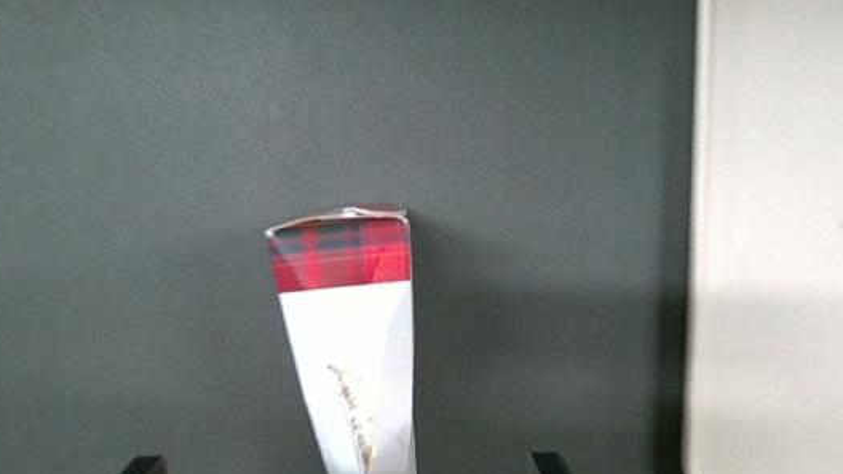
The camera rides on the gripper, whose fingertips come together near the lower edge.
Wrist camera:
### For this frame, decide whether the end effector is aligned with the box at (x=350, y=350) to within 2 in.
Yes.

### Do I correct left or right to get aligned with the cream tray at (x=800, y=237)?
Right, no doubt.

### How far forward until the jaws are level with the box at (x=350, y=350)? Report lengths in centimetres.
1.0 cm from the fingertips.

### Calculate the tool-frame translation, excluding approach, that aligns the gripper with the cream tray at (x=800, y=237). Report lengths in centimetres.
Move the gripper 19.0 cm right and 4.5 cm up.

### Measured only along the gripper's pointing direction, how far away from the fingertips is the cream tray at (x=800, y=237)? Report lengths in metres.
Close to 0.110 m.

